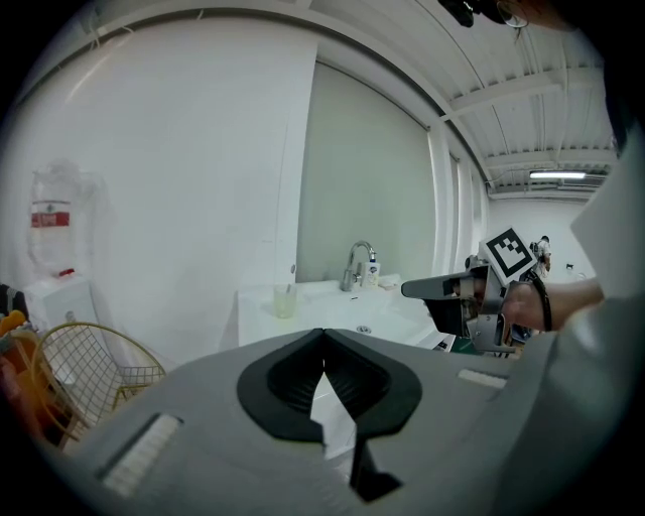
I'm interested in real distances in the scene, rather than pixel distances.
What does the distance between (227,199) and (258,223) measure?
16.0cm

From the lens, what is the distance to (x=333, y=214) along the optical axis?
892mm

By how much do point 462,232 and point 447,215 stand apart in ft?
3.232

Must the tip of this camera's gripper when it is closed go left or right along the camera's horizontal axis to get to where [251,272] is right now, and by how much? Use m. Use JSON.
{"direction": "left", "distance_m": 0.307}

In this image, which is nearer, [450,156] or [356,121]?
[356,121]

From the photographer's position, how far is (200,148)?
43.5 cm

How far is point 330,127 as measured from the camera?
31.97 inches

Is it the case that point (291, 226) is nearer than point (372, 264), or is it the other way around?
point (291, 226)

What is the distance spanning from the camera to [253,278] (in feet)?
1.986

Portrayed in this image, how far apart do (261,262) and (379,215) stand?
89.2 cm

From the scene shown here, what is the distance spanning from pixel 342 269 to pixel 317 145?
30.98 inches

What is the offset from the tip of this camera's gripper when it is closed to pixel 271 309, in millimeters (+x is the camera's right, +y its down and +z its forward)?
(-196, 139, 414)

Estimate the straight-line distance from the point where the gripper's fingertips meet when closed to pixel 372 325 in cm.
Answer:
69.3

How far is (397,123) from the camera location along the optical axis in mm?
1116

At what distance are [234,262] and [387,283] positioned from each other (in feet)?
2.803

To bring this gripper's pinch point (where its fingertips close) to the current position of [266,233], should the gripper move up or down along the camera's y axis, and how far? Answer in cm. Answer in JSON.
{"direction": "up", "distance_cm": 15.4}

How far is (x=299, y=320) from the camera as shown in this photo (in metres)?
0.490

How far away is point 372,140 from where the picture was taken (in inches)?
38.63

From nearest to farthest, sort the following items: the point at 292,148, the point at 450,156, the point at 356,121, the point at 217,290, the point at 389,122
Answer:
the point at 217,290 < the point at 292,148 < the point at 356,121 < the point at 389,122 < the point at 450,156

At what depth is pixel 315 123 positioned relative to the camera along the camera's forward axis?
0.766 metres

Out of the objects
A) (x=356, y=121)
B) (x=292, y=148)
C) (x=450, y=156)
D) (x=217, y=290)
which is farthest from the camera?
(x=450, y=156)

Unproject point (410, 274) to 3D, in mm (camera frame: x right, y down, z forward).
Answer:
(863, 170, 1373)

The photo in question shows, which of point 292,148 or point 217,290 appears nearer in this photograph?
point 217,290

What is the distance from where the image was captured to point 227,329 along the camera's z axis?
1.874 feet

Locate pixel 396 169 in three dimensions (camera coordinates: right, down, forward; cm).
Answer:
(63.6, -76.0, 113.4)

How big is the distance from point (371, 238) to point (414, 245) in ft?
2.038

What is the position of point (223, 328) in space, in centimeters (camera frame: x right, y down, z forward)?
(-43.9, 31.2, 56.4)
